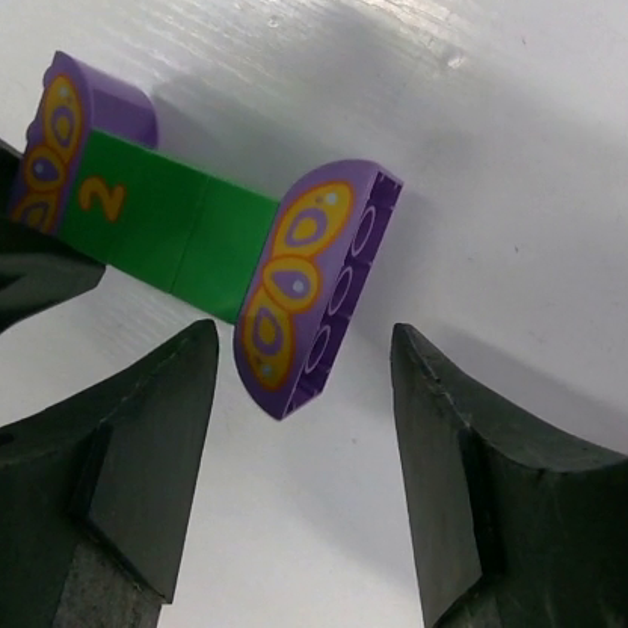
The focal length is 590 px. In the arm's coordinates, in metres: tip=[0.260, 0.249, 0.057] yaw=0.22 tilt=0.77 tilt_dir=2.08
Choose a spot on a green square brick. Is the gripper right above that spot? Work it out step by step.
Green square brick: pixel (236, 219)
Going straight down, the gripper lands at: (301, 336)
Offset right in the image ~ -0.013 m
Offset up in the image ~ 0.030 m
Image right, in the arm's axes = (cos(yaw), sin(yaw)) = (cos(0.22), sin(0.22)) = (0.976, 0.218)
Image up, in the arm's axes = (-sin(yaw), cos(yaw)) = (-0.218, 0.976)
Move = offset right * image right + offset up * image up = -0.013 * (0.976, 0.218) + 0.030 * (-0.218, 0.976) = (-0.019, 0.026) m
Target = tip + move = (0.260, 0.249) + (-0.019, 0.026) = (0.241, 0.275) m
Length of the move = sqrt((-0.019)**2 + 0.026**2) = 0.032 m
Lined up (within 0.02 m)? 0.032 >= 0.02, so no
